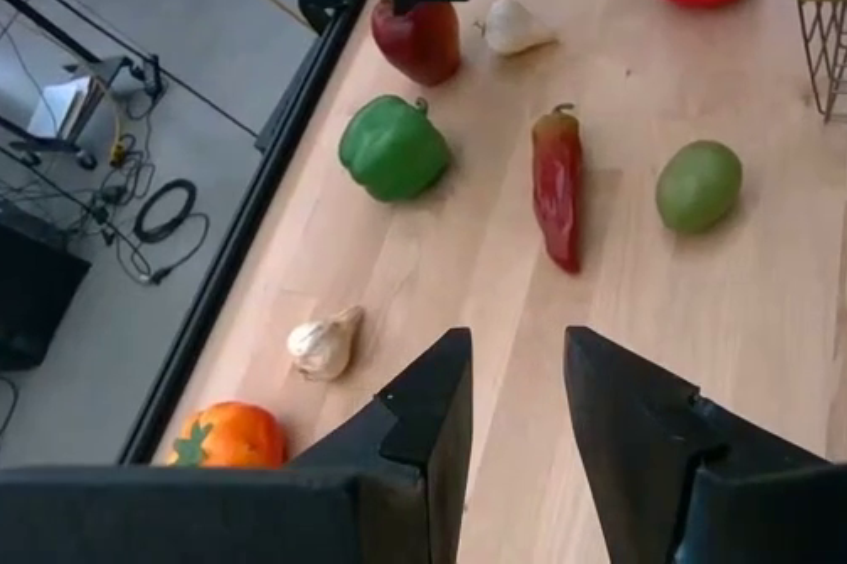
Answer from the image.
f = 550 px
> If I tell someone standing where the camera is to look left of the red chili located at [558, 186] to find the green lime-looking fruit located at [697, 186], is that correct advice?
no
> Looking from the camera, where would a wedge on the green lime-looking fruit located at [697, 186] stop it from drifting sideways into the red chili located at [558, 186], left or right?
left
